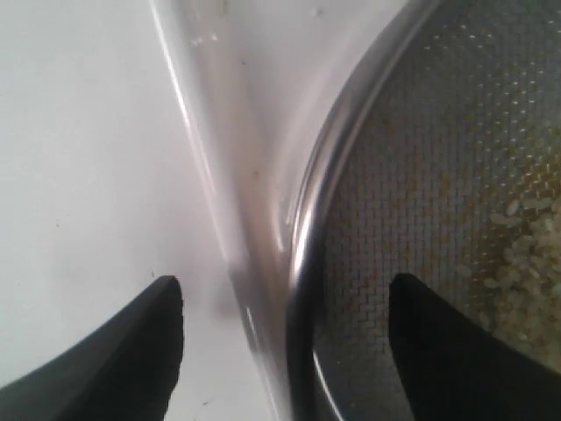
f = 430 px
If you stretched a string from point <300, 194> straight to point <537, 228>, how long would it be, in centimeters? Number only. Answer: 7.2
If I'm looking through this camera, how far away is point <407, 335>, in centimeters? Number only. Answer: 10.3
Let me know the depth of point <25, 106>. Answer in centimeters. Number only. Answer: 11.8
